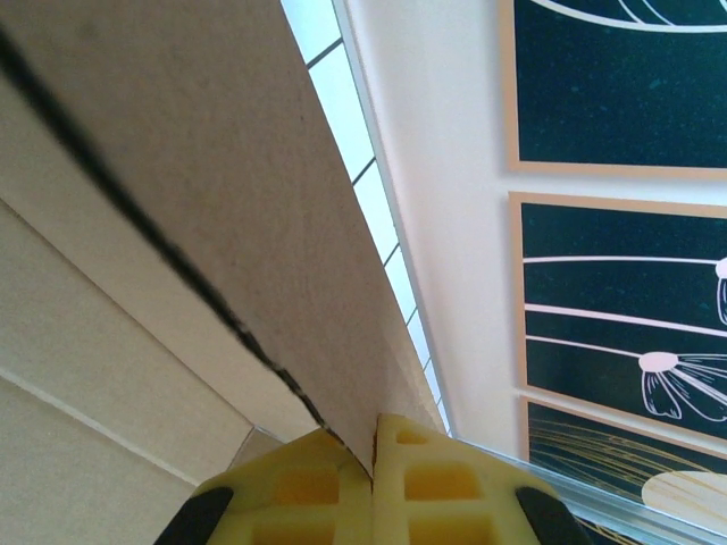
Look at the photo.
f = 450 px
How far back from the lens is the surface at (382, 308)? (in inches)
3.8 in.
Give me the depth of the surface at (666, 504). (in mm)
662 mm.
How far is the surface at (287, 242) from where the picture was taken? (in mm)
66 mm.
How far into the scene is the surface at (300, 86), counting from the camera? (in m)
0.071 m.
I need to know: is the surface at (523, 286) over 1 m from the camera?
No.
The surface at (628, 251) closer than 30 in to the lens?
Yes.
